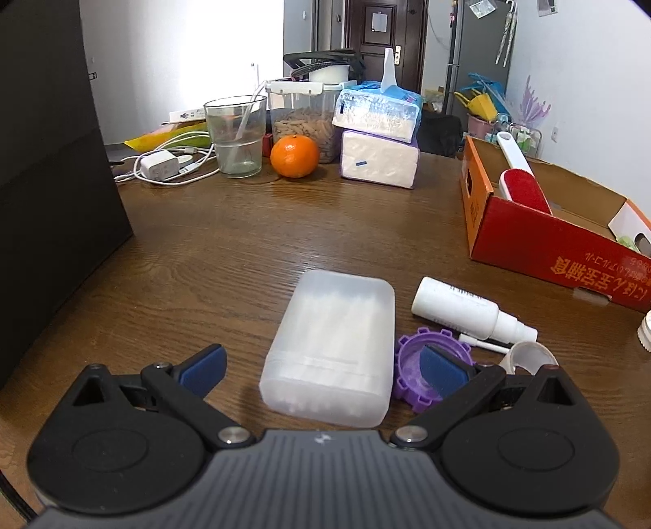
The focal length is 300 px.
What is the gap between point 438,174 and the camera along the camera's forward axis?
427mm

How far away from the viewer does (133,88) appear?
8.007 feet

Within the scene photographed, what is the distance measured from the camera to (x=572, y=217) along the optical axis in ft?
1.204

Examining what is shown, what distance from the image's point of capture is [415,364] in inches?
6.46

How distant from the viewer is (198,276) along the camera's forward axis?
0.243 m

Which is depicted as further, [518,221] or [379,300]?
[518,221]

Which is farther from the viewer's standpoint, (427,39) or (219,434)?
(427,39)

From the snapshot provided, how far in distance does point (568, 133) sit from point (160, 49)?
3.464m

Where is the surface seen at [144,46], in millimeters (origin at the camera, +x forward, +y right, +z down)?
(2091, -1879, -2356)

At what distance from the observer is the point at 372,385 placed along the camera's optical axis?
13.9 cm

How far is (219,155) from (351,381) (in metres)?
0.351

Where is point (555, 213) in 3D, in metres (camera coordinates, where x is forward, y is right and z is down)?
(0.369, 0.362, -0.091)

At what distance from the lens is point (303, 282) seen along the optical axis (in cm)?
18.4

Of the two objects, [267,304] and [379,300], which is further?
[267,304]

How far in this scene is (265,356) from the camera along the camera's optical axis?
0.615 feet

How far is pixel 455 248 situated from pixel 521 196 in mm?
115

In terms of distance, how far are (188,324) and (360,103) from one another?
30.7 centimetres
